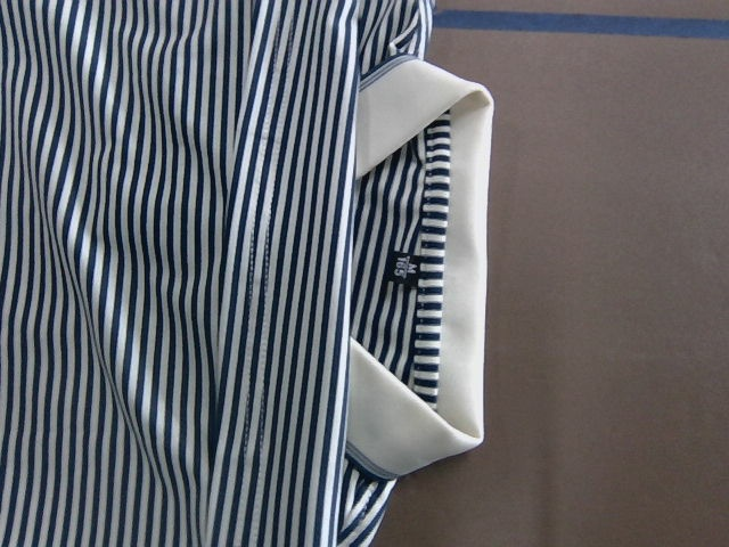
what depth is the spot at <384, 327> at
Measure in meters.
0.235 m
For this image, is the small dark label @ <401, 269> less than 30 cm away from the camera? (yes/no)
Yes
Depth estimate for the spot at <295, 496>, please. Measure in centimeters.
21.2 cm
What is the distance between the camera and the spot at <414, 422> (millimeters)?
217 mm
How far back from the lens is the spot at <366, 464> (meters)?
0.221 m
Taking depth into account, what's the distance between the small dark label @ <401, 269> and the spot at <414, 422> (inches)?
2.6 in
